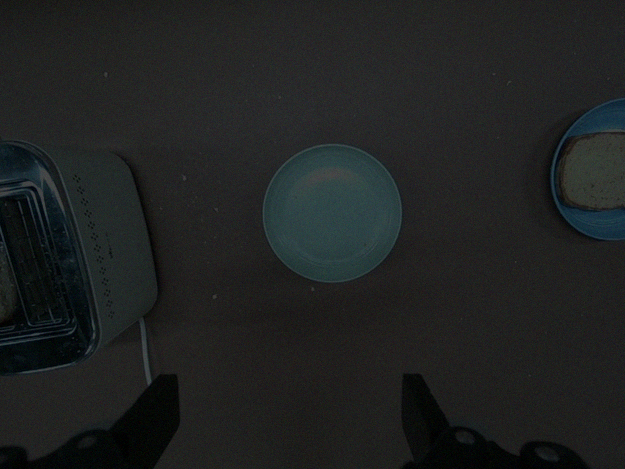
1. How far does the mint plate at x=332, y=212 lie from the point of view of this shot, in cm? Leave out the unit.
55.8
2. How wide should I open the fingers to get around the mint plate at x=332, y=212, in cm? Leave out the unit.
20.0
